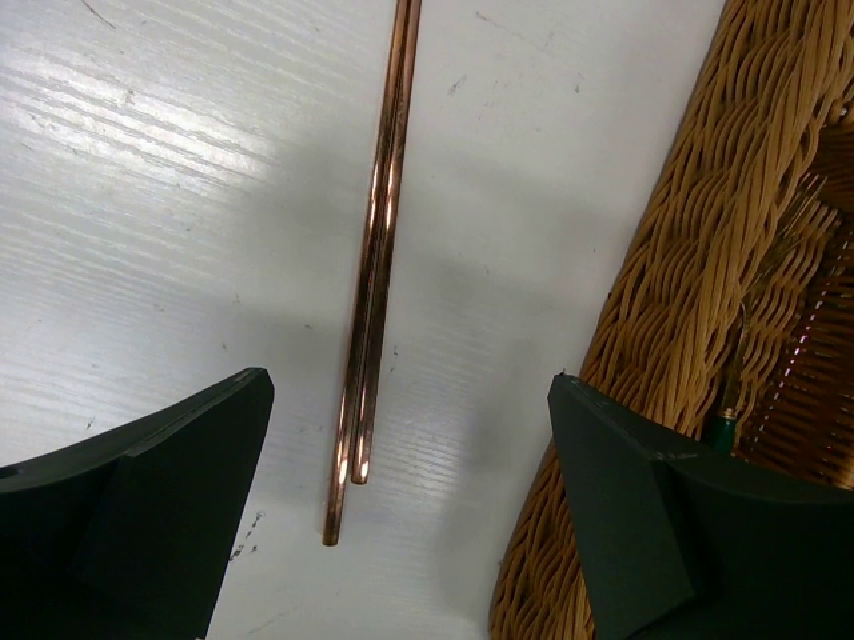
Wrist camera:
Q1. Is the copper-brown chopstick at pixel (351,396) less than 5 cm from the gripper's fingertips? Write 1 for yes and 0 for no.
A1. 0

